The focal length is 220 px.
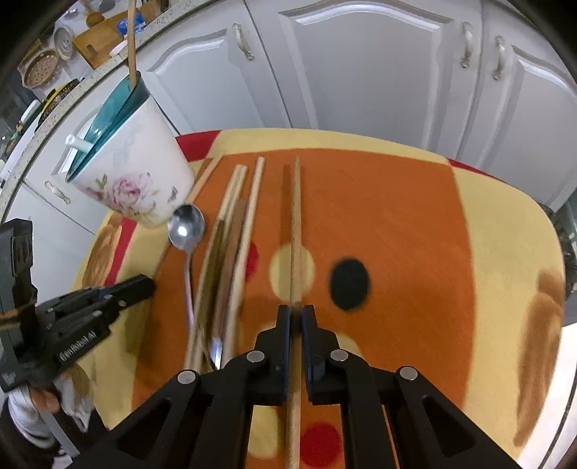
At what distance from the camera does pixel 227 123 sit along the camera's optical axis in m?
0.579

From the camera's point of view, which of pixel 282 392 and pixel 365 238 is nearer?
pixel 282 392

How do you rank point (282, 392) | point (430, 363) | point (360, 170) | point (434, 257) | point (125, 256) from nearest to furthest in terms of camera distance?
point (282, 392) < point (430, 363) < point (434, 257) < point (360, 170) < point (125, 256)

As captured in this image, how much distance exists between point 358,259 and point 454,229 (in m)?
0.079

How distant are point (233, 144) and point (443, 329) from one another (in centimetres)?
26.7

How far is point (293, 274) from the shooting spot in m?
0.141

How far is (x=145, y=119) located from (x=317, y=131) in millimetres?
166

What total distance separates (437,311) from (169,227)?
0.701 feet

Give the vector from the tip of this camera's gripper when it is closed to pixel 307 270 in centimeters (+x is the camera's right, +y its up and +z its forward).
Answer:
(1.0, 2.7, 1.7)

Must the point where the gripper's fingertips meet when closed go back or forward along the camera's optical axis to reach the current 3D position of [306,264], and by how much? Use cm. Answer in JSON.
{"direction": "forward", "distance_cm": 1.9}

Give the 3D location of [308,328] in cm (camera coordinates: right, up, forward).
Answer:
(0.8, -3.2, 9.5)

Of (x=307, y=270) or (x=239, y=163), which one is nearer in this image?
(x=307, y=270)

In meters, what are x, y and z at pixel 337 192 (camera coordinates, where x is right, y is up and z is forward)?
(0.036, 0.049, 0.164)

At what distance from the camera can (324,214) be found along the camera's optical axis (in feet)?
0.525

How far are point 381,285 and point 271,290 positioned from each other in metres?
0.072

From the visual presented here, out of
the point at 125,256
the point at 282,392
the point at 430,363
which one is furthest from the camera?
the point at 125,256

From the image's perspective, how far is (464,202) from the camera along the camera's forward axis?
132 mm

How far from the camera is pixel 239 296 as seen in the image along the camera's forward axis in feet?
0.480

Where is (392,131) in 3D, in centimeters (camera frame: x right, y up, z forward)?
(24.2, 29.8, 42.9)

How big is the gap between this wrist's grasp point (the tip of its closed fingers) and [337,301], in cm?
2.9

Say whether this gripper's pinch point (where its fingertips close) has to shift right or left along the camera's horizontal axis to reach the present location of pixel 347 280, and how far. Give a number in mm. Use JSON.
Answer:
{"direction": "right", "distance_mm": 35}

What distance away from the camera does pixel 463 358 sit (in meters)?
0.095

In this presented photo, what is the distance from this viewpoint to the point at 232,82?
42.1 centimetres

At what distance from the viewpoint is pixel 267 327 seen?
0.137m

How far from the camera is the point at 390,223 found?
14.3 cm

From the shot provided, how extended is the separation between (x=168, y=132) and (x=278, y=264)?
0.167m
